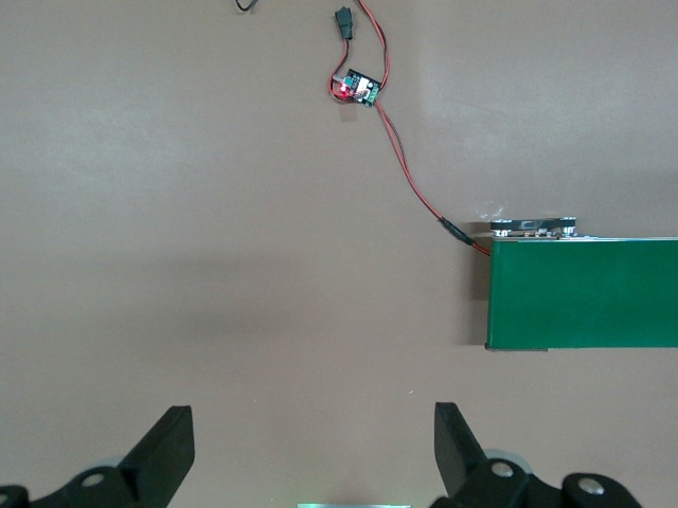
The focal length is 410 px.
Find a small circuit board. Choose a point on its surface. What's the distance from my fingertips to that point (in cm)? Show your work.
Where the fingertips would meet: pixel (316, 413), depth ≈ 16.4 cm
Small circuit board: pixel (358, 87), depth ≈ 55.8 cm
Ahead = object depth - fingertip depth = 55.8 - 16.4 = 39.4 cm
Right of the fingertips ≈ 3.2 cm
Down from the fingertips ≈ -29.6 cm
Distance = sqrt(ahead^2 + right^2 + down^2) = sqrt(39.4^2 + 3.2^2 + (-29.6)^2) = 49.4 cm
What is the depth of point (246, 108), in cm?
57.8
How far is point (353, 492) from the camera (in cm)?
69.0
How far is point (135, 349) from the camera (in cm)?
65.3
